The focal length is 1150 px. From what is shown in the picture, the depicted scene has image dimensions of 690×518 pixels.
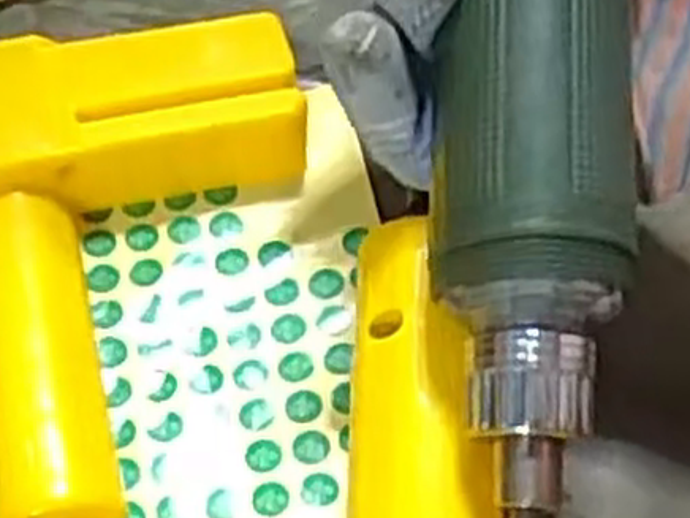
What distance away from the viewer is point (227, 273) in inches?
12.54

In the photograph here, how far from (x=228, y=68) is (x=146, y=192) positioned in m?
0.042

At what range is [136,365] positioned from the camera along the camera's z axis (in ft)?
0.985

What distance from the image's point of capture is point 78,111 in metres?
0.317

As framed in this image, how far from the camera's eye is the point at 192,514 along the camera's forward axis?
27.7cm

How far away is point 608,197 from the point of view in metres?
0.229

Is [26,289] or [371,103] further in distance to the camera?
[26,289]

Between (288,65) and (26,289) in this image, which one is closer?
(26,289)

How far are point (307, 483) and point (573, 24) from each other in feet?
0.396

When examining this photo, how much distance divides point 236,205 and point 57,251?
5.4cm

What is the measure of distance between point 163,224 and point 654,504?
150 millimetres

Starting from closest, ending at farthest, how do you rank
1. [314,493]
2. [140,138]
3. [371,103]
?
[371,103] < [314,493] < [140,138]

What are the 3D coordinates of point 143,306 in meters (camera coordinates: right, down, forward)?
(-0.055, 0.013, 0.311)

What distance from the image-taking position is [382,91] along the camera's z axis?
0.799ft

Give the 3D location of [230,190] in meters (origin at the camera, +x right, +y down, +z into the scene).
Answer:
(-0.033, -0.019, 0.333)

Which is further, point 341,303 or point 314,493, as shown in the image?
point 341,303

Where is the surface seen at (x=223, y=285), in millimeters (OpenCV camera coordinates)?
(-33, 7, 316)

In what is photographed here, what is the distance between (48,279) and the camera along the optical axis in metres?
0.306

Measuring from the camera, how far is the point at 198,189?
1.086ft

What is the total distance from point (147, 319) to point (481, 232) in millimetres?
118

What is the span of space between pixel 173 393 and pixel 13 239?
0.062 meters

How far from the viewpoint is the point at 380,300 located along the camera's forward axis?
261mm

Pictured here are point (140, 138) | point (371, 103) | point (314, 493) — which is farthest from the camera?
point (140, 138)
